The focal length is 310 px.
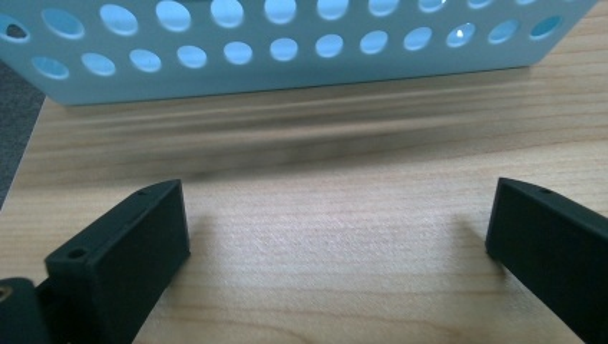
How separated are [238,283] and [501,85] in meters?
0.13

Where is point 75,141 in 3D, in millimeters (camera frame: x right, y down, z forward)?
(-86, -12, 116)

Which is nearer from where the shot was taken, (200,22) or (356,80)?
(200,22)

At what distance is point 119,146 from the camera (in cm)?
11.5

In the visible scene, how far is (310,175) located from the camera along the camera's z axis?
4.31 inches

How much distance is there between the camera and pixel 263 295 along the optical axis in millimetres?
93

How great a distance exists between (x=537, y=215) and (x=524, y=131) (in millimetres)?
59

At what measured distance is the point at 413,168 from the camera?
0.11 metres

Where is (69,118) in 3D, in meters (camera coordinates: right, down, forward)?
(-0.092, -0.021, 0.121)

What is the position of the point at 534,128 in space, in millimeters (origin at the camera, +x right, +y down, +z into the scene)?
(87, -17, 117)

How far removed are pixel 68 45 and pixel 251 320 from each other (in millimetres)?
99

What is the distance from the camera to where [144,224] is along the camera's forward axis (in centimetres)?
6.6

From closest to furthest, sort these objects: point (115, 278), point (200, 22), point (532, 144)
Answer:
point (115, 278) → point (200, 22) → point (532, 144)

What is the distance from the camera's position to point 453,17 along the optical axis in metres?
0.10

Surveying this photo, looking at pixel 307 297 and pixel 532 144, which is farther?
pixel 532 144

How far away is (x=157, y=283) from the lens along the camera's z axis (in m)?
0.07

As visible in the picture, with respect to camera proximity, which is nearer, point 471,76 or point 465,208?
point 465,208

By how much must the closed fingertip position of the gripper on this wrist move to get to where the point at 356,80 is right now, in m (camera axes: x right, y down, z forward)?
(0.011, -0.044, 0.010)

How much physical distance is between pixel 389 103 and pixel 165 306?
0.342 ft

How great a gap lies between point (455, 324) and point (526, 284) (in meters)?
0.02

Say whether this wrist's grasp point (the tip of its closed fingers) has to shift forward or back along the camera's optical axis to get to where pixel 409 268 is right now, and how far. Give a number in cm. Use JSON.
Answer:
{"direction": "back", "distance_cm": 1.8}

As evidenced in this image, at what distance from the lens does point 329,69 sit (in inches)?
4.52

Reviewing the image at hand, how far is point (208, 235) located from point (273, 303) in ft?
0.10

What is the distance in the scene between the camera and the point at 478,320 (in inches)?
3.49

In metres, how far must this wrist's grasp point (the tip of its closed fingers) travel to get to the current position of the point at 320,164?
0.01

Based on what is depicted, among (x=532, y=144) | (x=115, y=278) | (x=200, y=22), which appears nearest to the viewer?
(x=115, y=278)

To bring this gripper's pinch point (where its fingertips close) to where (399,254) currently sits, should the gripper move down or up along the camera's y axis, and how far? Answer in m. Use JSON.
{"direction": "down", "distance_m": 0.018}
